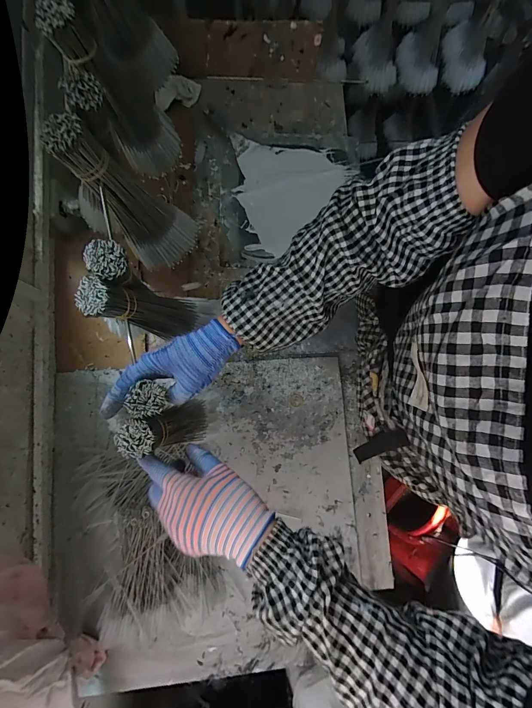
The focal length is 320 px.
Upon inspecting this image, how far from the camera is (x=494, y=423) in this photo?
0.215 metres

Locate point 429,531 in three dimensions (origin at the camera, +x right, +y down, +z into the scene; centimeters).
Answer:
(48.8, 53.0, 95.6)

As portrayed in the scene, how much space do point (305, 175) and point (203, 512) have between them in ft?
2.465

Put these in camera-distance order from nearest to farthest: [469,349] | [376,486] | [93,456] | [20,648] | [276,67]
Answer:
1. [469,349]
2. [20,648]
3. [93,456]
4. [376,486]
5. [276,67]

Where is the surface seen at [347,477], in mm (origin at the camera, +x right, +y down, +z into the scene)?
(173, 262, 679)

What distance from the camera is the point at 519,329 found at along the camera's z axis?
200mm

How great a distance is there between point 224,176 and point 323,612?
0.808 m

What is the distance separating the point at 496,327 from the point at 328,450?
0.522m

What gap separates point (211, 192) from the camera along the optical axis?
0.745 m

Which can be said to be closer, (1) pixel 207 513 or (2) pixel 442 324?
(2) pixel 442 324

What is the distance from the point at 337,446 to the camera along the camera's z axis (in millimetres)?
683

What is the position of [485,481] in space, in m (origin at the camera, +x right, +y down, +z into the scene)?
(0.145, 0.084, 0.212)

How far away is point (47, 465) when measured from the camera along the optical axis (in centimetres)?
56.6

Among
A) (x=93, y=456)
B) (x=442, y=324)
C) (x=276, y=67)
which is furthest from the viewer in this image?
(x=276, y=67)

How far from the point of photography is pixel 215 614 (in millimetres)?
615

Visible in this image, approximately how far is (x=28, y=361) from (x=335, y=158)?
0.795 m

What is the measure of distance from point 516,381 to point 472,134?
0.183 meters

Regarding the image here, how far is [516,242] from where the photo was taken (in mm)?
192

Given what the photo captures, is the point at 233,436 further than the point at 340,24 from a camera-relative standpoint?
No

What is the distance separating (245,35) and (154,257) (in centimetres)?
59.3

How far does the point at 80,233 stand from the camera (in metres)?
0.686

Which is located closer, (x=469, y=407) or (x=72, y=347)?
(x=469, y=407)

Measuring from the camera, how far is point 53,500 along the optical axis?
23.88 inches
